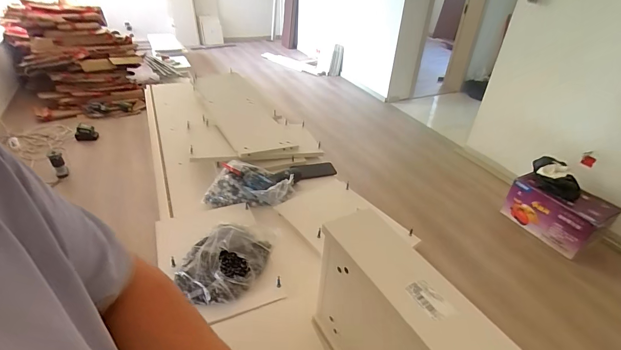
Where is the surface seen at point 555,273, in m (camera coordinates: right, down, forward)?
(1.705, 0.686, 2.263)

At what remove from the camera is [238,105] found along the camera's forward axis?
1.707 metres

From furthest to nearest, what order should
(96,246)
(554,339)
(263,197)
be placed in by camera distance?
(554,339) → (263,197) → (96,246)

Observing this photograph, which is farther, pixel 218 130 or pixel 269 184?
pixel 218 130

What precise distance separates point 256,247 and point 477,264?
198.5 centimetres

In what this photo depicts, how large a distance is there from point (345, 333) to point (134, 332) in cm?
40.6

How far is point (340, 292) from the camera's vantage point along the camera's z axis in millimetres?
637

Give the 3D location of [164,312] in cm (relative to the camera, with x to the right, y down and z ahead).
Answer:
(-17.6, 16.5, 39.2)

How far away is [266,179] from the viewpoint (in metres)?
1.076

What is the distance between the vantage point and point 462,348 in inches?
15.63

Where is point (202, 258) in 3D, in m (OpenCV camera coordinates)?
(-0.256, 0.198, 0.769)

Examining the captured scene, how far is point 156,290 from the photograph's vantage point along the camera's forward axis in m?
0.397

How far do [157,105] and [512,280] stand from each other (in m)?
2.550

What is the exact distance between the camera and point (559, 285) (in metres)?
2.252

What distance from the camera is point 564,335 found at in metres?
2.131

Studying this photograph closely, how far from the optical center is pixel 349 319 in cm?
63.9

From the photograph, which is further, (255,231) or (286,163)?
(286,163)

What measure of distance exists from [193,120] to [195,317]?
1.391 m

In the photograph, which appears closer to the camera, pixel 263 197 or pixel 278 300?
pixel 278 300

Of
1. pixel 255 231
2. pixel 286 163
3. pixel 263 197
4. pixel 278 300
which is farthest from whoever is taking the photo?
pixel 286 163

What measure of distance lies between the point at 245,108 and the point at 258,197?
769mm

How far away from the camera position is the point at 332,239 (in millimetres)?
555

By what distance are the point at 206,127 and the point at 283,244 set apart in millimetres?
888
